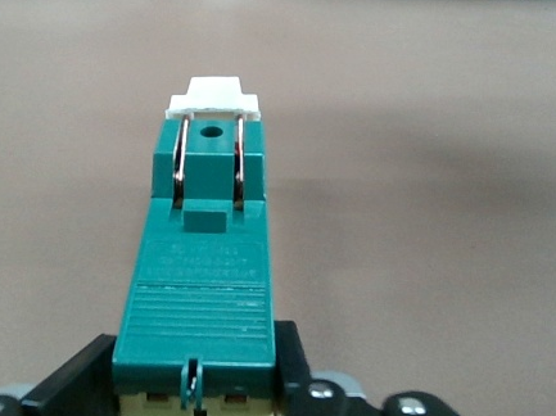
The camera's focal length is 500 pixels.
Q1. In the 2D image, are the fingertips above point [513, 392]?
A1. Yes.

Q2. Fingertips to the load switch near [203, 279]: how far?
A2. 0.034 m from the fingertips.

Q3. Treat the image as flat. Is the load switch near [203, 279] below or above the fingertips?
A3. The load switch near [203, 279] appears above the fingertips in the image.

